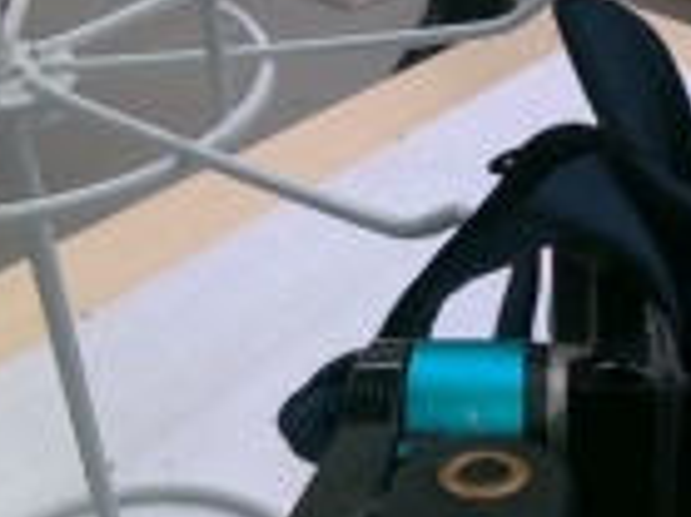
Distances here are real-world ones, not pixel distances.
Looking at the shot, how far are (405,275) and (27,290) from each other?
163 mm

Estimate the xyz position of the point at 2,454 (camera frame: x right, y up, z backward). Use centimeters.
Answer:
(-11.7, -6.9, -41.4)

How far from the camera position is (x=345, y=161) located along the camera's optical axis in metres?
0.599

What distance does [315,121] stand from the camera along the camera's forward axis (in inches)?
25.55

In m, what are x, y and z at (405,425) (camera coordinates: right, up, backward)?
(0.005, -0.013, -0.085)

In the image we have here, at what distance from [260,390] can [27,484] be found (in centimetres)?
8.7

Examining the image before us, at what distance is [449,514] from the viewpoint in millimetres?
66

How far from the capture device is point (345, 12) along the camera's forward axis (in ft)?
7.479

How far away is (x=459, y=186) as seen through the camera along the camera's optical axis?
0.553 meters

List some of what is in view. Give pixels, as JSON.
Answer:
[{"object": "bow tie", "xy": [653, 186]}]

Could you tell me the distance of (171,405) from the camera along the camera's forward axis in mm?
431

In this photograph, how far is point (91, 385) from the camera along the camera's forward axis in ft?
1.451

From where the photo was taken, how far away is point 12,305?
50.0cm
